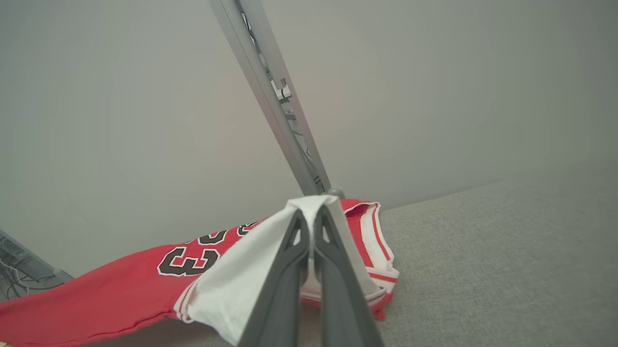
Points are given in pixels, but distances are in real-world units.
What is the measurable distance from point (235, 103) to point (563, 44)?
0.552 m

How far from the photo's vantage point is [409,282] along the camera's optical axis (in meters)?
0.186

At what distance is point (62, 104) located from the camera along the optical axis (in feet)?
1.540

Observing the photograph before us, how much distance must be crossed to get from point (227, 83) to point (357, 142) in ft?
0.888

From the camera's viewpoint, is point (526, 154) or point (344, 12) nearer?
point (344, 12)

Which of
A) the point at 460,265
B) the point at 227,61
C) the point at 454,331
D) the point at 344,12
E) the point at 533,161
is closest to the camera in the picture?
the point at 454,331

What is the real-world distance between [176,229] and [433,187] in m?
0.670

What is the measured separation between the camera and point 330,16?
0.362 meters

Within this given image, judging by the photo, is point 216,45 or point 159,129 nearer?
point 216,45

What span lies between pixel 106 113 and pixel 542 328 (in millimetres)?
693

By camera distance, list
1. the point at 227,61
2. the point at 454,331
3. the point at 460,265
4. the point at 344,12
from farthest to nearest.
1. the point at 227,61
2. the point at 344,12
3. the point at 460,265
4. the point at 454,331

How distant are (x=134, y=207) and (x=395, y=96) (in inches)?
26.79

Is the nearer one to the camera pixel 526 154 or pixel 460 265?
pixel 460 265

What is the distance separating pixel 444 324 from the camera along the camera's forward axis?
0.501 ft

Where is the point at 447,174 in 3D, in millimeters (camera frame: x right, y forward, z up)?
(297, 510, 41)

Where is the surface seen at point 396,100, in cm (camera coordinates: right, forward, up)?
(15.7, 42.6, 16.7)

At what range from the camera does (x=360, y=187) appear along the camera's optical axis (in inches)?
21.88

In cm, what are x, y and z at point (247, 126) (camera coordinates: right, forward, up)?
(-12.4, 47.8, 13.4)

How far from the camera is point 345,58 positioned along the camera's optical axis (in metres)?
0.394

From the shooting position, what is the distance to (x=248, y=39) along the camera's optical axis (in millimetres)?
389

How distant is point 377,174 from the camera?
526 millimetres

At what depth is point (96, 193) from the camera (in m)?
0.604

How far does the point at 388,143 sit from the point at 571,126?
33.5cm
